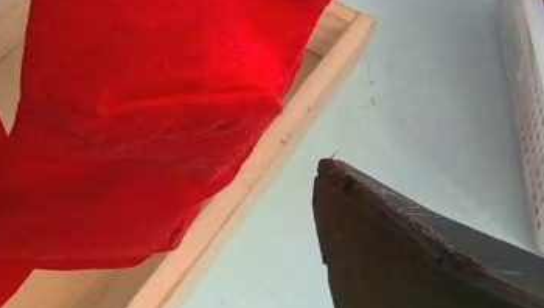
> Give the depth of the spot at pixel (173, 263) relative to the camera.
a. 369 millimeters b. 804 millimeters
a.
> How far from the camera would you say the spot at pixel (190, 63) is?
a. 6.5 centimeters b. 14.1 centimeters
b.
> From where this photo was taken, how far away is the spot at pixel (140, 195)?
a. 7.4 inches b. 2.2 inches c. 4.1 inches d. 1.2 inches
a.
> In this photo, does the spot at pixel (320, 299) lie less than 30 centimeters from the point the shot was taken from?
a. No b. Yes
a.
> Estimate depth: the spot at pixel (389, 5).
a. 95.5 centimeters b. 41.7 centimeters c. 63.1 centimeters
c.
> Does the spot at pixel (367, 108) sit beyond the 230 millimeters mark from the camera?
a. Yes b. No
a.
